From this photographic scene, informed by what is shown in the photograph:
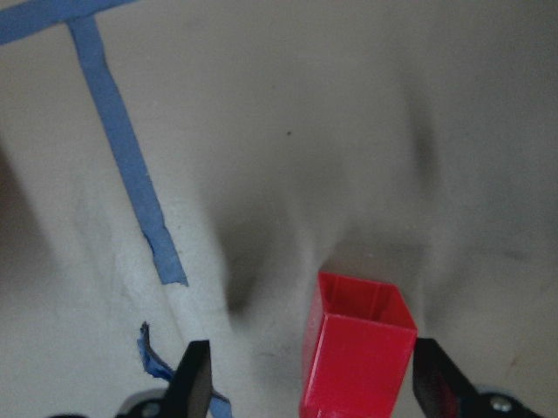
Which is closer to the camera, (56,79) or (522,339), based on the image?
(56,79)

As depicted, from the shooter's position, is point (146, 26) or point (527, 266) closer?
point (146, 26)

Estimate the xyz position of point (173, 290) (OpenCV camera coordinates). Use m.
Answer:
(-0.043, 0.032, 0.161)

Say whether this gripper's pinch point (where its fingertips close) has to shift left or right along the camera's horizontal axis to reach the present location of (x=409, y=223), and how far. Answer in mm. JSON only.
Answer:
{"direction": "right", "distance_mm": 36}

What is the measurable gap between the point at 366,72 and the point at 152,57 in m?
0.07

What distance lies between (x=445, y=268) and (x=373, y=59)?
82mm

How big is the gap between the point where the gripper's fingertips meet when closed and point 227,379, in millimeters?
39

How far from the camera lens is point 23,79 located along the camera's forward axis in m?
0.14

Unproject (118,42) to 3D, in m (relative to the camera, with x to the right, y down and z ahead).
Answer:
(-0.054, -0.056, 0.134)

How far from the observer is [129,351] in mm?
170

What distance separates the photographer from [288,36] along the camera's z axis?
5.23 inches

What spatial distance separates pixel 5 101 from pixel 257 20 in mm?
92

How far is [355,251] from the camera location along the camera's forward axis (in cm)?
15.4

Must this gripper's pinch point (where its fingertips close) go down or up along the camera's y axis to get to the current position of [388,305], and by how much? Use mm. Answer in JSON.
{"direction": "up", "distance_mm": 24}

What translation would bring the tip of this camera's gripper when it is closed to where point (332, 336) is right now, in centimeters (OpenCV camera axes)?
(0.5, -1.7, -3.0)

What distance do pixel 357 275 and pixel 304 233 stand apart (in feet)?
0.09

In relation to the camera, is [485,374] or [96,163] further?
[485,374]

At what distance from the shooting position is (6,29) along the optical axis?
0.13 m

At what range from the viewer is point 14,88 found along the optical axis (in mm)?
139

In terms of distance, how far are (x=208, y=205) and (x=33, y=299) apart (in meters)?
0.08

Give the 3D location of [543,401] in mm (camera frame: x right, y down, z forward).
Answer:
(113, 83, 172)

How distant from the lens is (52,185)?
14.9cm

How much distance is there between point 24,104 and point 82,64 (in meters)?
0.03

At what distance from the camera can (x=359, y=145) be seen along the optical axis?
0.14m

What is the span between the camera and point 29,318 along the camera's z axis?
0.546 ft
